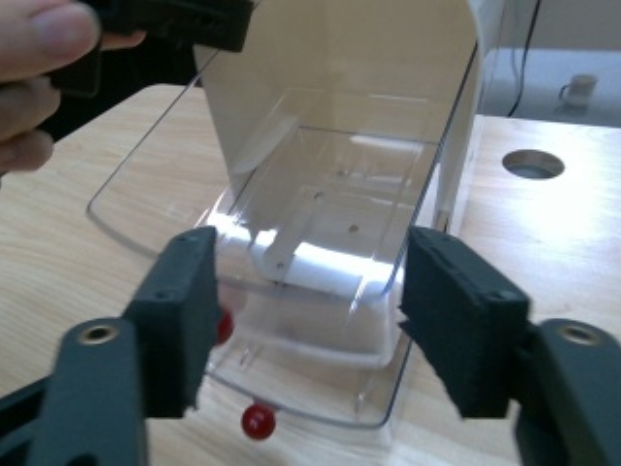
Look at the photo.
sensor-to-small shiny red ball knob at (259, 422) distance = 21 cm.
